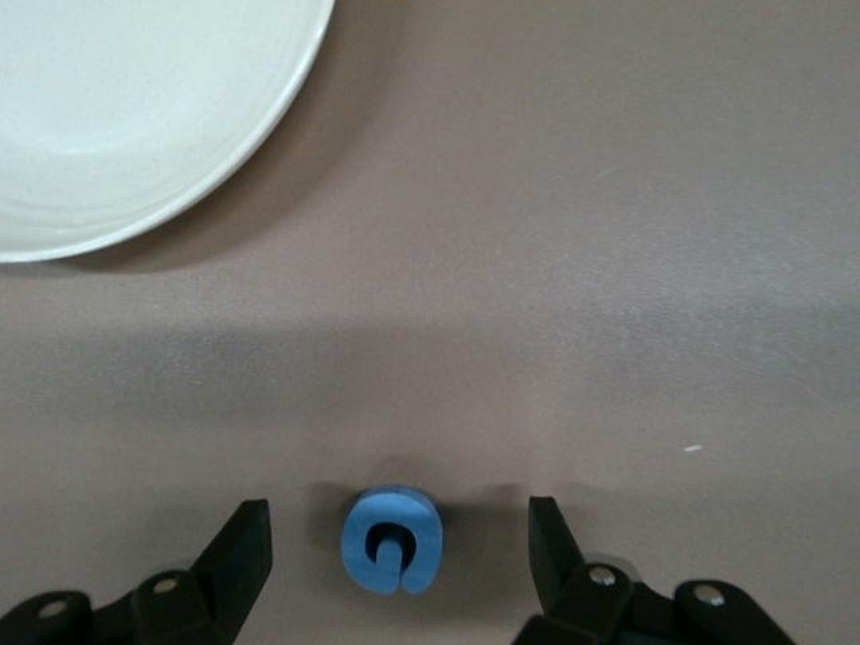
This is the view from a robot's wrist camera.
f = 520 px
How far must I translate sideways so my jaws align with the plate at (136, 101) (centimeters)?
Left by 8.8 centimeters
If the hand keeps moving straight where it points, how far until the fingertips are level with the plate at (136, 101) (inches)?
0.9 inches
